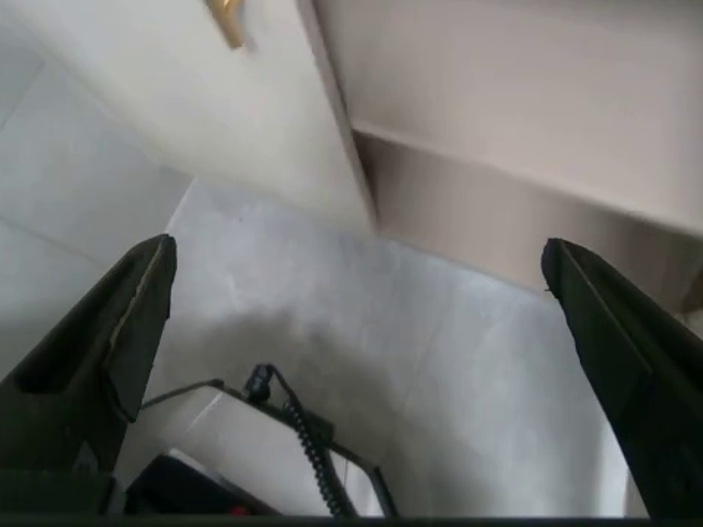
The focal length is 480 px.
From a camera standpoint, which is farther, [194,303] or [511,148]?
[194,303]

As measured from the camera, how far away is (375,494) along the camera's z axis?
1.785ft

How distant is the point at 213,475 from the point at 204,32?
48.5 cm

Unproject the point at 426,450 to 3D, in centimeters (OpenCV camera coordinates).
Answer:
(11.5, 28.7, 74.7)

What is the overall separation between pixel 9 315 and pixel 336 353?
0.509 metres

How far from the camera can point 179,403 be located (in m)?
0.611

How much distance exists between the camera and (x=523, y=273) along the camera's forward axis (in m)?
0.670

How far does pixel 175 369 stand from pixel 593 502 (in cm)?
69.4

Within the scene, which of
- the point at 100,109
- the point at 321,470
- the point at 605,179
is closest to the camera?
the point at 605,179

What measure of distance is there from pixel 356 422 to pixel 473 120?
522 millimetres

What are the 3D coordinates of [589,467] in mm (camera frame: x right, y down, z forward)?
(338, 292, 703)

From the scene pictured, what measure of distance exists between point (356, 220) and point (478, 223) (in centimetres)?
17.2

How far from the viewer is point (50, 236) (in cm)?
70.9

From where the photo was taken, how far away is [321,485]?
1.741 ft

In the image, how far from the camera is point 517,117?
43.1 cm

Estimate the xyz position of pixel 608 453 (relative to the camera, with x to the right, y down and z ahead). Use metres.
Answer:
(0.365, 0.271, 0.704)

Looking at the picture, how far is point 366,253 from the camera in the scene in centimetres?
85.2

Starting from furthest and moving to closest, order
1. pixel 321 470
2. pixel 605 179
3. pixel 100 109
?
pixel 100 109, pixel 321 470, pixel 605 179

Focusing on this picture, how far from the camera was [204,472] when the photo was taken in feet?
1.890

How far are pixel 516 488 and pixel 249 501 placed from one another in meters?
0.391

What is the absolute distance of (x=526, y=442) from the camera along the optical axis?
72.7 centimetres

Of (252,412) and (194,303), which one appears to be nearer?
(252,412)

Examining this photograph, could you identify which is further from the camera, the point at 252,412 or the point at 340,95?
the point at 252,412
